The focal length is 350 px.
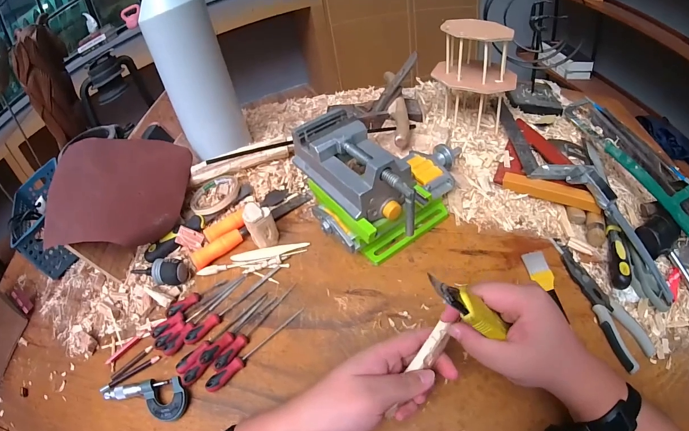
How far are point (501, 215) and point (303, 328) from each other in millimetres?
304

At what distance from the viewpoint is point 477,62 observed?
0.574 metres

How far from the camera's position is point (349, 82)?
6.358 ft

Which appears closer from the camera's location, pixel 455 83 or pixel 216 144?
pixel 455 83

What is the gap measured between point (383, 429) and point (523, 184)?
1.234 ft

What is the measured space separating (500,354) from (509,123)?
477 mm

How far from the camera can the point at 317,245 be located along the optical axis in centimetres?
46.3

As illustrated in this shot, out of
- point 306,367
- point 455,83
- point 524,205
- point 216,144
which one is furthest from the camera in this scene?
point 216,144

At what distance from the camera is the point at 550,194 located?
43.8cm

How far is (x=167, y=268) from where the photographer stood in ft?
1.388

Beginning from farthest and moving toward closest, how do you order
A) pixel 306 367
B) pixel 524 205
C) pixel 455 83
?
1. pixel 455 83
2. pixel 524 205
3. pixel 306 367

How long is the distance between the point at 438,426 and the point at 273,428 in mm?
164

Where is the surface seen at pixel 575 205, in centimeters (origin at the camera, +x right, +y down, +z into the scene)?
(33.0, -2.3, 42.1)

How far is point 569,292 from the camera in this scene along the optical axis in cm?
35.6

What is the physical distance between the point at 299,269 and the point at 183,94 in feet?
1.126

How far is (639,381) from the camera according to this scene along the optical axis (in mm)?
245

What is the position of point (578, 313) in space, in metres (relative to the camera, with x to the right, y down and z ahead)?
(0.280, 0.110, 0.335)

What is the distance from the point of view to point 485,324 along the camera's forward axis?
23.3cm

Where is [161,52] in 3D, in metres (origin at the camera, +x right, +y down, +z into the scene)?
(-0.285, -0.263, 0.450)

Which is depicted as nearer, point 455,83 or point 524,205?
point 524,205

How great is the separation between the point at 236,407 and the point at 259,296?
140 mm

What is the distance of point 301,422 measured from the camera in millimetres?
226
